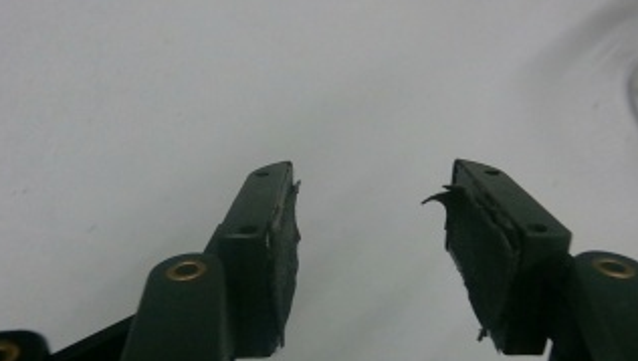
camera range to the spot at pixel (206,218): 17 centimetres
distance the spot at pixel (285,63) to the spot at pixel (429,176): 9 centimetres
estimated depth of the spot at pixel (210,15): 22 centimetres
